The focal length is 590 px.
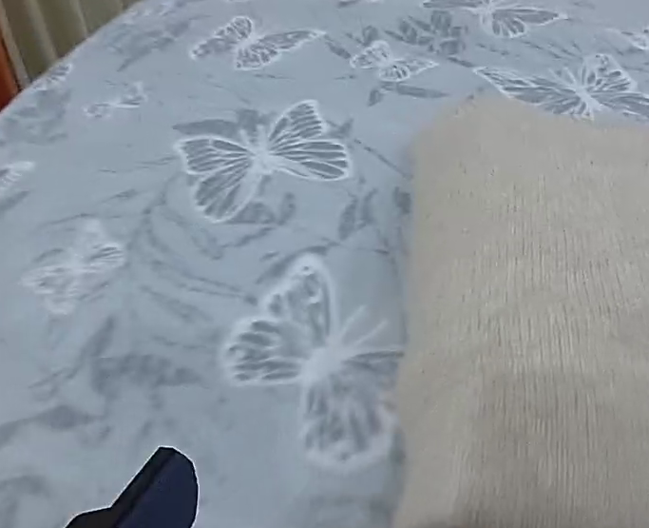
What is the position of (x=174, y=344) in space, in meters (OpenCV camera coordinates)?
(-0.080, 0.041, 0.299)

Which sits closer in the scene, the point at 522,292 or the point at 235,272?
the point at 522,292

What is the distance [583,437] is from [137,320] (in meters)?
0.24

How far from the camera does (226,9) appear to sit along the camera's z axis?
650 mm

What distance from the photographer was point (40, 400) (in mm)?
284

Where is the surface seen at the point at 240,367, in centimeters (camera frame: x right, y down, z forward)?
(-4.2, 5.0, 28.3)

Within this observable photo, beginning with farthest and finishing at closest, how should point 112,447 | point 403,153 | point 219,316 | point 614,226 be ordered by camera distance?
point 403,153 > point 219,316 > point 112,447 > point 614,226

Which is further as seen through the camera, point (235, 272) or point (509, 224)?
point (235, 272)

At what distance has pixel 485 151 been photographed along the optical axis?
28.1 cm

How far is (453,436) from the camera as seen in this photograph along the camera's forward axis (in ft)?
0.57

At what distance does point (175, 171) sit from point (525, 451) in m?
0.33

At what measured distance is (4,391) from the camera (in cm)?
29.1

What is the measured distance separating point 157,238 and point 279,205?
3.18 inches

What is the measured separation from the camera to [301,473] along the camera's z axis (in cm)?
24.0

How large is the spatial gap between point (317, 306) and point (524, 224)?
120mm

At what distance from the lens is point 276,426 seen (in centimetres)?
25.8

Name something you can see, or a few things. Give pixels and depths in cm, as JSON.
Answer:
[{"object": "bed", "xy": [147, 189], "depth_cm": 39.9}]

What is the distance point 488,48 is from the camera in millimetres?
503
